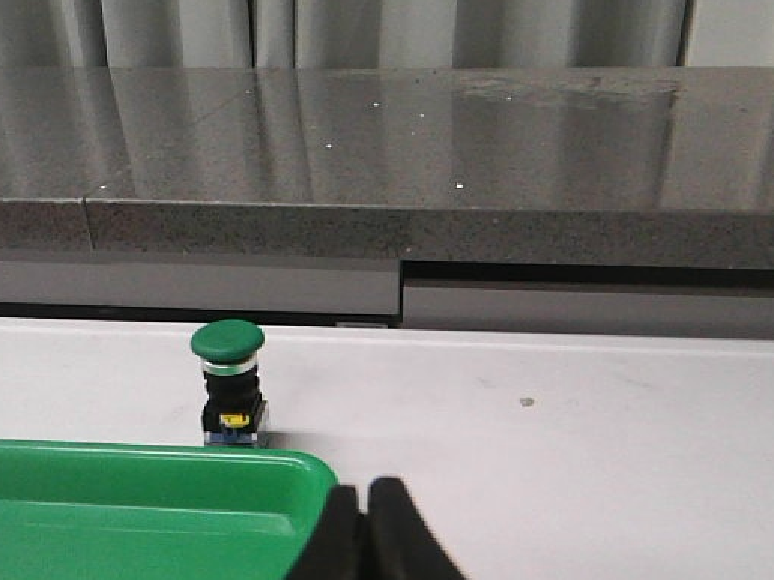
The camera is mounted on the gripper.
For alignment with the green button, what lateral step should the arm take (cm)?
left 7.3 centimetres
Along the approach axis, how far is the green button ahead of the jaws (cm)?
25.2 centimetres
